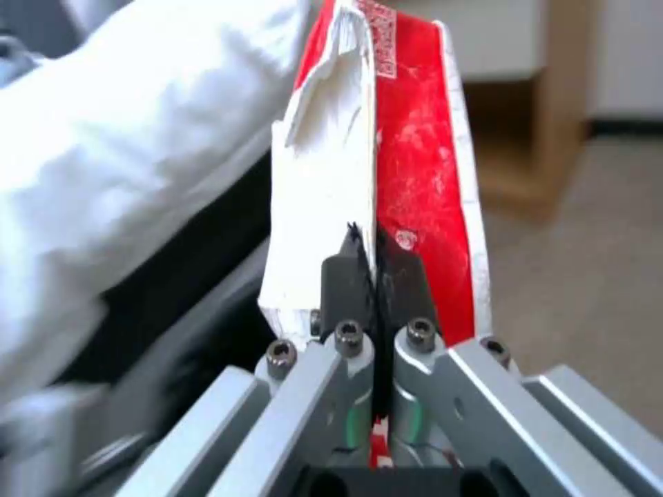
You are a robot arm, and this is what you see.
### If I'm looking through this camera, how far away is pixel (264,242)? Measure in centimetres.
73.2

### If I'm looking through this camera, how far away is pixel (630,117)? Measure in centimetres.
82.3

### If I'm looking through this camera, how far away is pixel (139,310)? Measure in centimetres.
60.9

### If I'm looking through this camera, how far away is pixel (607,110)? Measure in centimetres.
84.8

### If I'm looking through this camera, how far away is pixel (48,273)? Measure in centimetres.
46.5

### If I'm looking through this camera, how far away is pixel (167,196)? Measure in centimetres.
57.5

